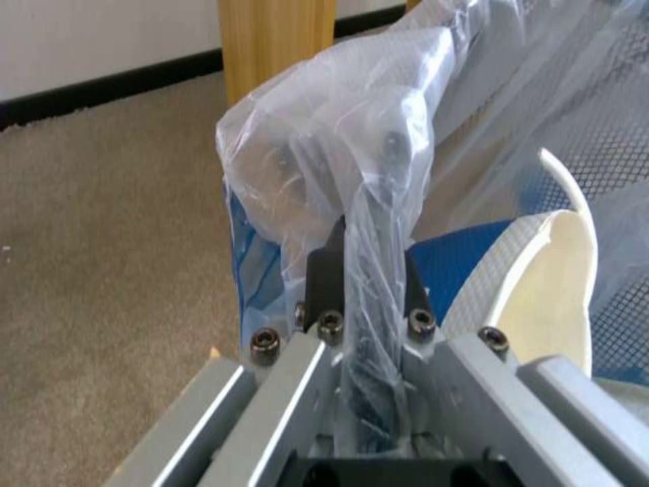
What depth does the camera see the point at x=256, y=174 at? Report lengths in millimeters. A rough figure will do. 143
Please give distance of the point at x=340, y=362 from the point at x=102, y=246. Report lengths in millimeters. A rough figure will do. 678
Compute the depth of the point at x=102, y=246 in camera coordinates. Report lengths in millimeters. A rough figure will do. 623
Can you tell me which is farther away, the point at x=61, y=419 or the point at x=55, y=273? point at x=55, y=273
please estimate depth for the point at x=195, y=218
Report lengths in millimeters. A rough figure will do. 678
What's the distance from my viewpoint to the point at x=340, y=362? Report lengths in millimeters. A rough figure will do. 96
Guess how far the point at x=87, y=176 is from the lens. Report lengths in millimeters. A rough figure will do. 716
How much is the distance from the point at x=256, y=174 to the point at x=61, y=419? Report lengths in millimeters. A rough figure will do. 514
